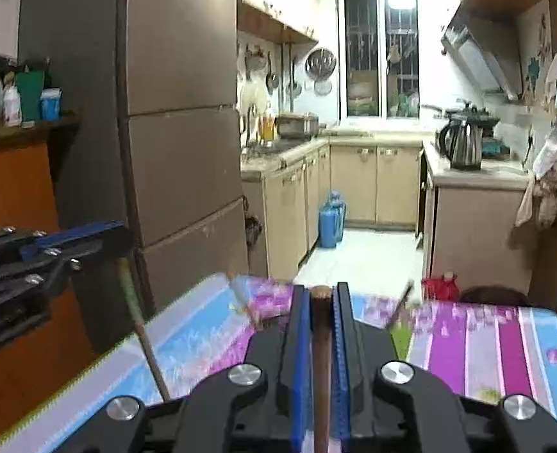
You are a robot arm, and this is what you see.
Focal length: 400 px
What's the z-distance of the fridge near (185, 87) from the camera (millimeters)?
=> About 1108 mm.
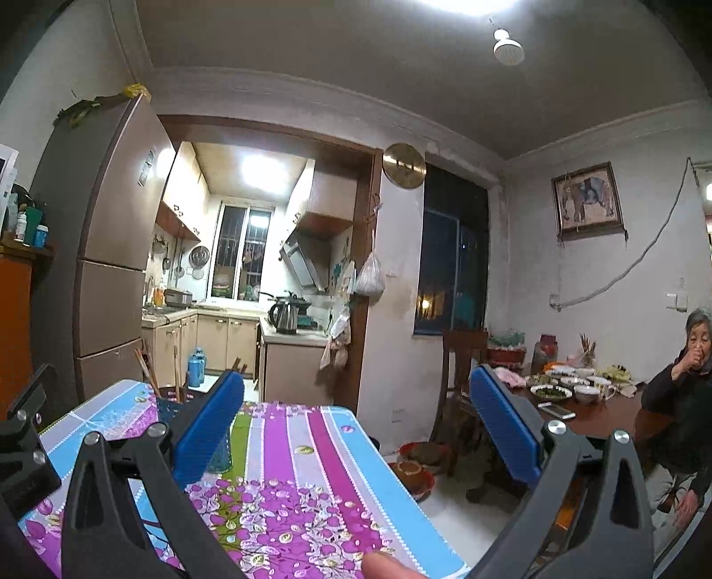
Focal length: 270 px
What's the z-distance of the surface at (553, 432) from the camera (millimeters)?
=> About 62 mm.
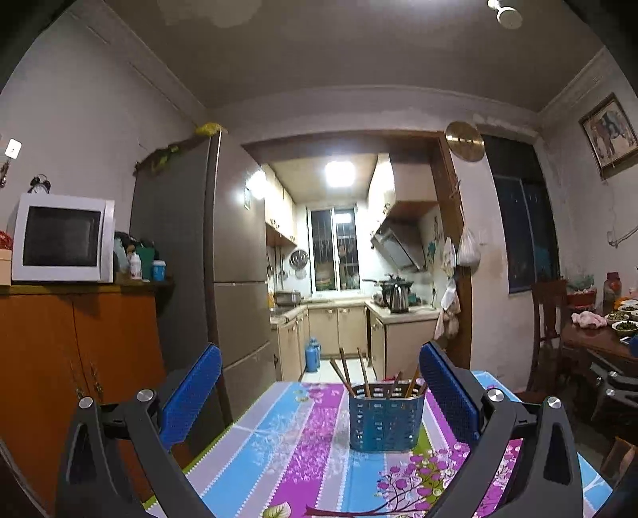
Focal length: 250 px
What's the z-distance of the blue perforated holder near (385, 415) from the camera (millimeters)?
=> About 400 mm.
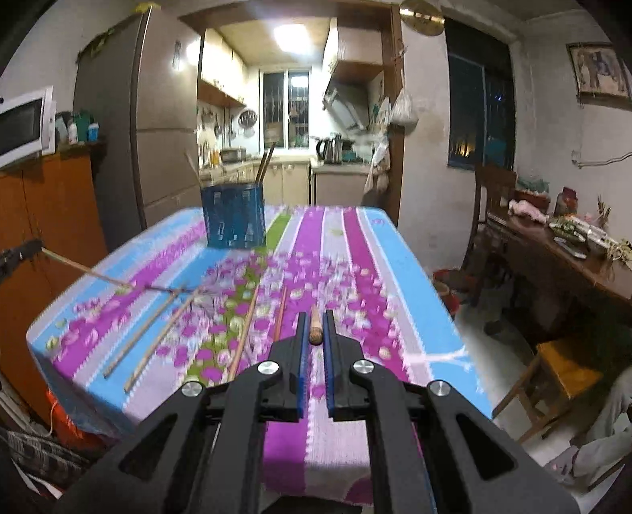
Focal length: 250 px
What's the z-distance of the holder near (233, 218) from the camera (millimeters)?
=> About 499 mm.
